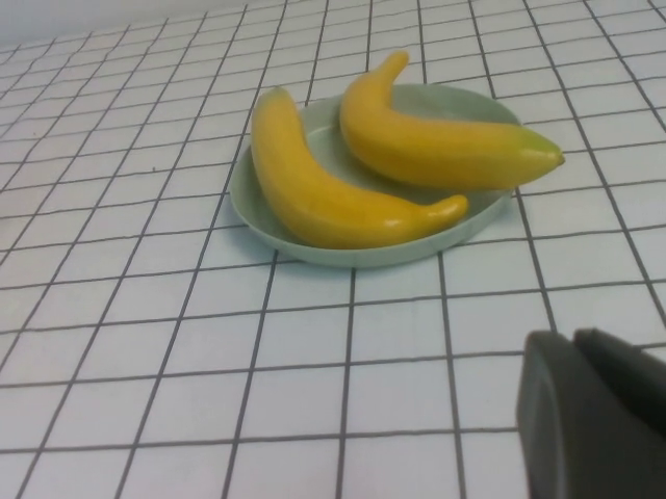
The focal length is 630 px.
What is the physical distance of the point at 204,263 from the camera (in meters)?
0.39

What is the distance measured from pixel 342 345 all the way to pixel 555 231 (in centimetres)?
14.1

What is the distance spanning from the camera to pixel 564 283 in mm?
327

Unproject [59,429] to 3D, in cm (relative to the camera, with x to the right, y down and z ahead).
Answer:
(-13.3, 8.2, 31.3)

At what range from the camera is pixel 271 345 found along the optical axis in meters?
0.33

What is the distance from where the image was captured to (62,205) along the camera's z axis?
0.49 meters

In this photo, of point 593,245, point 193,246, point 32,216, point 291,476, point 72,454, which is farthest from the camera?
point 32,216

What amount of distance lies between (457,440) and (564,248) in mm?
136

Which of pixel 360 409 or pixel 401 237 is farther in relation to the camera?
pixel 401 237

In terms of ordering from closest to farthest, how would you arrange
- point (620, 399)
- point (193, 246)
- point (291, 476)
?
point (620, 399) → point (291, 476) → point (193, 246)

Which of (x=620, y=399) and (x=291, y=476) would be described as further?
(x=291, y=476)

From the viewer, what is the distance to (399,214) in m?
0.35

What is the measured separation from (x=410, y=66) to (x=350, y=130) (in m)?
0.18

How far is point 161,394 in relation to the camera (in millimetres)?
318

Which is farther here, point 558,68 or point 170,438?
point 558,68

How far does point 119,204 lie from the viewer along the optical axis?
472mm

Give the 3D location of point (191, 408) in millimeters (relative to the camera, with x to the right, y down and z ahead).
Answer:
(-67, 71, 308)

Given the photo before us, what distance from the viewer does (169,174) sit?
1.618 feet

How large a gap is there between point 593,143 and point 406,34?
0.28 m

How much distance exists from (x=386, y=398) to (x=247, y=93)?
0.39 meters

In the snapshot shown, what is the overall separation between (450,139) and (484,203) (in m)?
0.04

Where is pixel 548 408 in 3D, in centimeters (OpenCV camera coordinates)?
(3.4, 2.2, 9.8)

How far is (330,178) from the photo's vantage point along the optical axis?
37.0 centimetres
